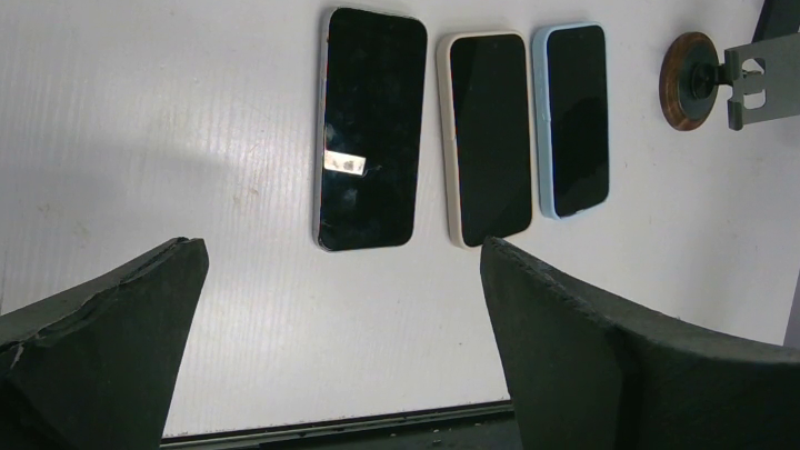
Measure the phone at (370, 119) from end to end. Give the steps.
Real size: about 14.3 cm
Edges: (364, 247), (376, 12)
Size in pixels = sqrt((376 - 364)^2 + (247 - 12)^2) = 235 px
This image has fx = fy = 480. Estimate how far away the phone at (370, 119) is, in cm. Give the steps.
Depth = focal length * real size / size in pixels = 480 * 14.3 / 235 = 29.2 cm
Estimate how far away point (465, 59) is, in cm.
31.9
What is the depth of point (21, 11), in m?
0.21
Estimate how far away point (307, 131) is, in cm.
28.3
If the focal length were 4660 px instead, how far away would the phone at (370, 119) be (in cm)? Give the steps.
Depth = focal length * real size / size in pixels = 4660 * 14.3 / 235 = 283.6 cm
